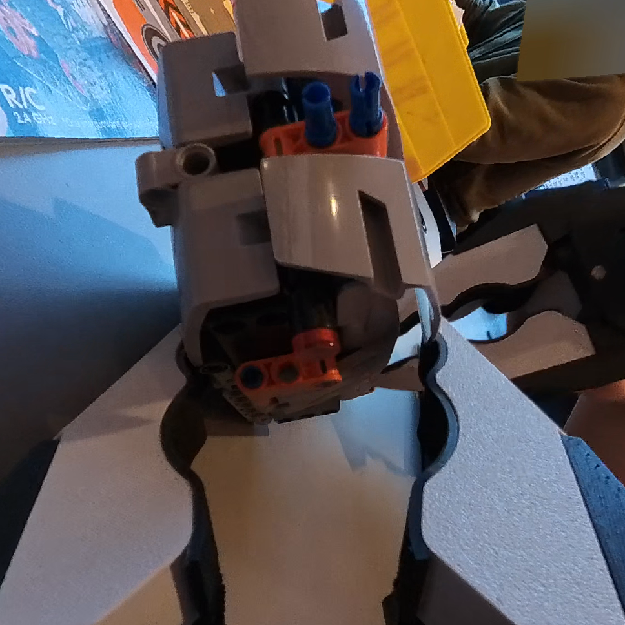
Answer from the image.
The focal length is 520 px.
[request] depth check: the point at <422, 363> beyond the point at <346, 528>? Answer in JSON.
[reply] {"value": false}
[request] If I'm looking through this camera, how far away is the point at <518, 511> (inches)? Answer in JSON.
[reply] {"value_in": 2.9}
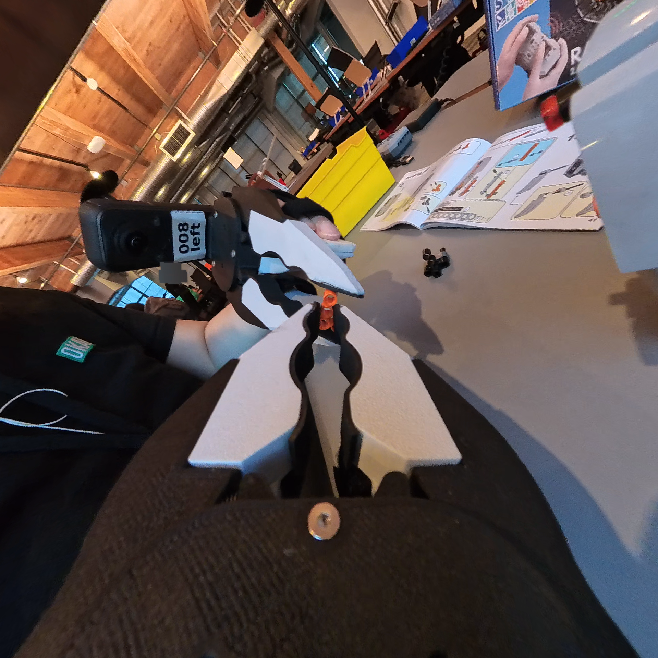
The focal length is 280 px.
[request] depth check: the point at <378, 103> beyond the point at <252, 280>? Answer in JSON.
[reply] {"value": true}
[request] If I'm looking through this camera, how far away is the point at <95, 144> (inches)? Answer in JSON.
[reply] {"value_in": 157.9}
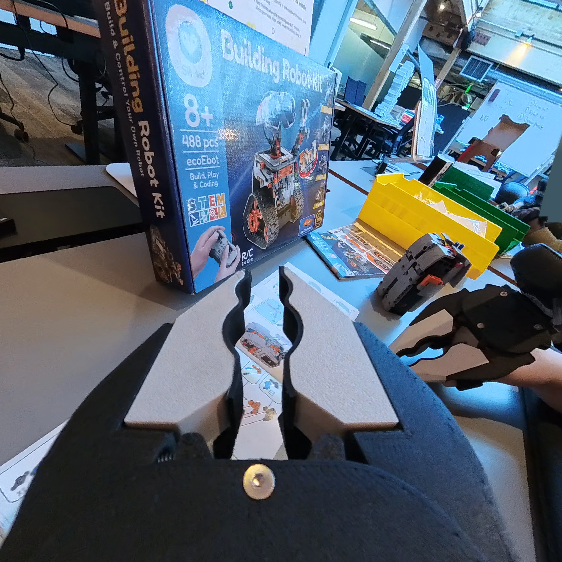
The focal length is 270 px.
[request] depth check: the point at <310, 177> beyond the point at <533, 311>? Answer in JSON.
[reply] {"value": true}
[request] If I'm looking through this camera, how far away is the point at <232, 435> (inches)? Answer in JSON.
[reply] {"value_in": 7.5}
